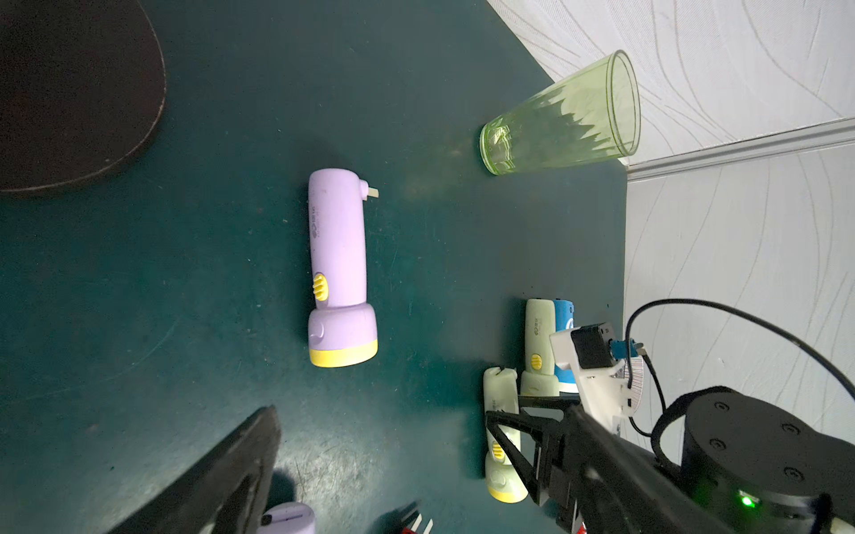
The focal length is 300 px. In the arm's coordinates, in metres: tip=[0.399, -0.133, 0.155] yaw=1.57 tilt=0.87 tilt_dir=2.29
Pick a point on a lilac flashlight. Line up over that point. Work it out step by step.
Lilac flashlight: pixel (343, 321)
Where the gripper would land: (282, 347)
Offset right in the image ≈ 0.024 m
Offset up in the image ≈ 0.018 m
Image right, in the arm's axes = (cos(yaw), sin(yaw)) = (cos(1.57), sin(1.57)) = (0.001, 1.000)
Image up, in the arm's axes = (-sin(yaw), cos(yaw)) = (-1.000, 0.001)
Move = offset right × image right + offset up × image up = 0.024 × (0.001, 1.000) + 0.018 × (-1.000, 0.001) = (-0.018, 0.024) m
New position = tip + move = (0.399, -0.133) + (-0.018, 0.024) = (0.381, -0.109) m
Length of the move = √((-0.018)² + 0.024²) = 0.030 m
Already lined up (within 0.02 m)? 0.030 ≥ 0.02, so no
